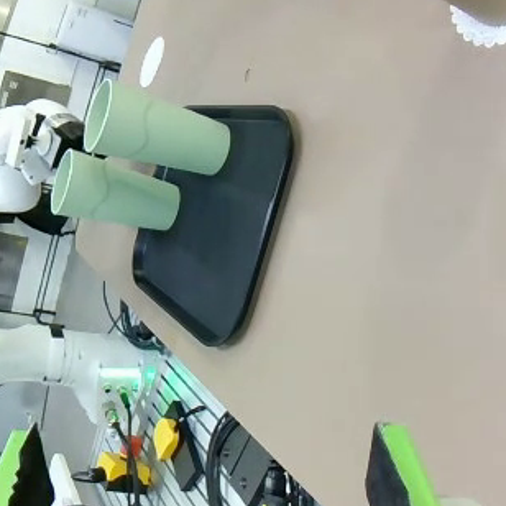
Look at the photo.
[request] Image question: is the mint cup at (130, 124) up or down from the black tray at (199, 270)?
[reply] up
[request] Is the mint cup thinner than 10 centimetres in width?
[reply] yes
